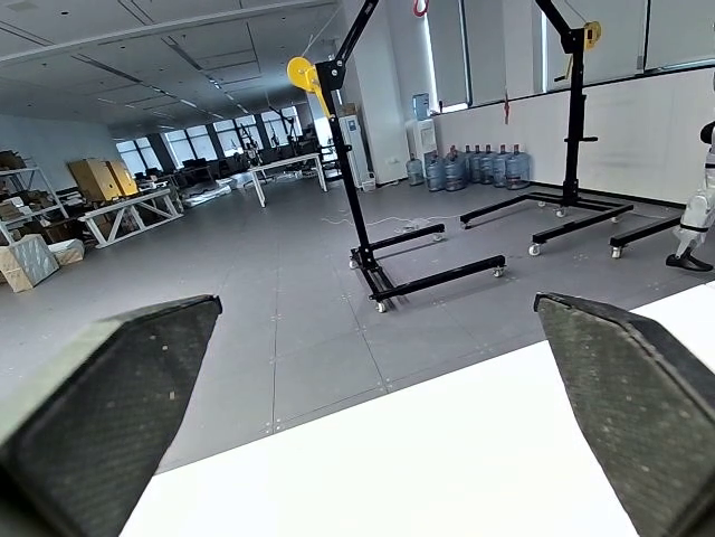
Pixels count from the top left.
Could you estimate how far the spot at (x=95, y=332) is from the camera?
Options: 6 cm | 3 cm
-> 6 cm
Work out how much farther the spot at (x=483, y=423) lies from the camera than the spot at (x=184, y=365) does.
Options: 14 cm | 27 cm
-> 27 cm
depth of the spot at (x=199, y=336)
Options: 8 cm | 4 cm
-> 8 cm
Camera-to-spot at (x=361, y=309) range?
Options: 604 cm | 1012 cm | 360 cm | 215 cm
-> 215 cm
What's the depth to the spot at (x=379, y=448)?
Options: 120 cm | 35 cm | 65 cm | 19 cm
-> 35 cm
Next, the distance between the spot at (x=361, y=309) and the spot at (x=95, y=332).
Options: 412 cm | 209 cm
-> 209 cm
